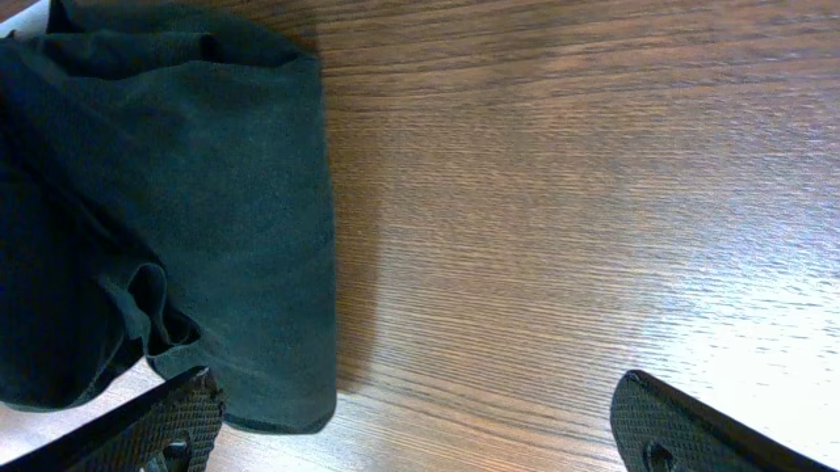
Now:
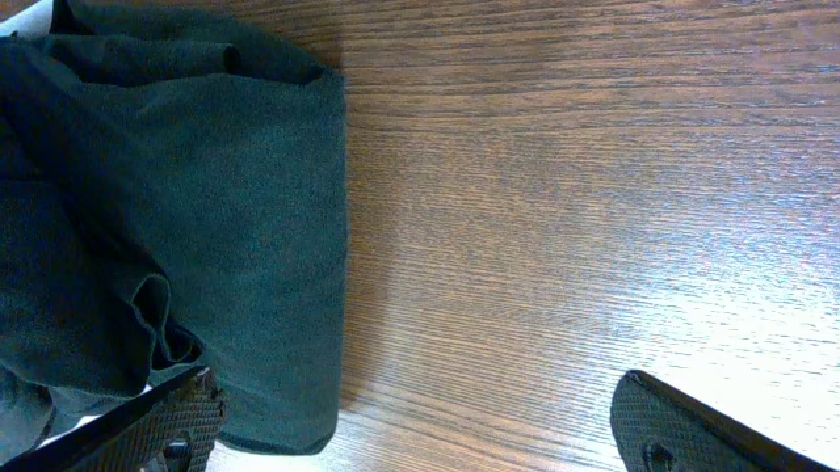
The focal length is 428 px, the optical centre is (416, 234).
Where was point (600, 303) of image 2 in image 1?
[583, 275]
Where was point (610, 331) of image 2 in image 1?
[595, 302]
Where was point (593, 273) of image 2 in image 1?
[574, 244]
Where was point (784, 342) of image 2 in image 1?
[769, 307]
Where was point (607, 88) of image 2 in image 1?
[575, 55]
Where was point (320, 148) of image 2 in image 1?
[298, 131]
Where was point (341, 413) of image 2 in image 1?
[341, 393]
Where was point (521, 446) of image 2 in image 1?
[514, 421]
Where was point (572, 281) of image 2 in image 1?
[554, 253]
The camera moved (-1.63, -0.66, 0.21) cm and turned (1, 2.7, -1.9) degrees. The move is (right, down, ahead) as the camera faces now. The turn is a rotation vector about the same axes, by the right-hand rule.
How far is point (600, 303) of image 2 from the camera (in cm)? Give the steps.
In image 1: (583, 275)
Lens distortion: small
Corrected for the turn = (583, 275) rotated by (-1, -2.7, 1.9) degrees = (559, 287)
Disparity in x = 559 − 600 = -41 px
Pixels from centre = 559 − 416 = 143 px
Depth = (focal length × move right − pixels from centre × move ahead) / disparity = (428 × (-1.63) − 143 × 0.21) / (-41) = (-697.64 − 30.03) / (-41) = -727.67 / (-41) = 17.7 cm
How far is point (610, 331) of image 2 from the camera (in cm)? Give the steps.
In image 1: (595, 302)
Lens distortion: small
Corrected for the turn = (595, 302) rotated by (-1, -2.7, 1.9) degrees = (570, 314)
Disparity in x = 570 − 610 = -40 px
Pixels from centre = 570 − 416 = 154 px
Depth = (focal length × move right − pixels from centre × move ahead) / disparity = (428 × (-1.63) − 154 × 0.21) / (-40) = (-697.64 − 32.34) / (-40) = -729.98 / (-40) = 18.2 cm
